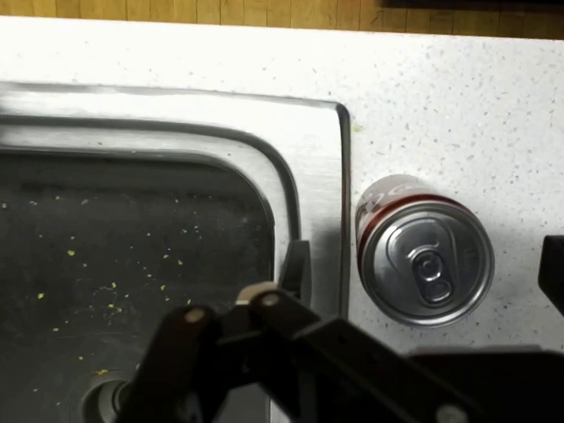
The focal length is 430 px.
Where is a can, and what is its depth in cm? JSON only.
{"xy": [426, 257], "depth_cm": 18.2}
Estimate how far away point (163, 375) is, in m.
0.088
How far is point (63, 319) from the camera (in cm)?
28.6
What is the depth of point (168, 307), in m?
0.285
